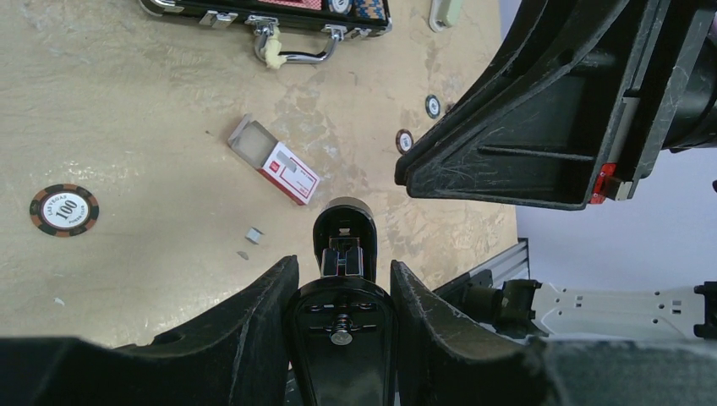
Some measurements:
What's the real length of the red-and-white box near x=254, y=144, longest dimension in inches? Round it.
About 4 inches
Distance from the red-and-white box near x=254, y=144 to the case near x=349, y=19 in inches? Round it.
About 8 inches
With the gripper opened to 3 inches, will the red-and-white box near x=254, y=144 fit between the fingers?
Yes
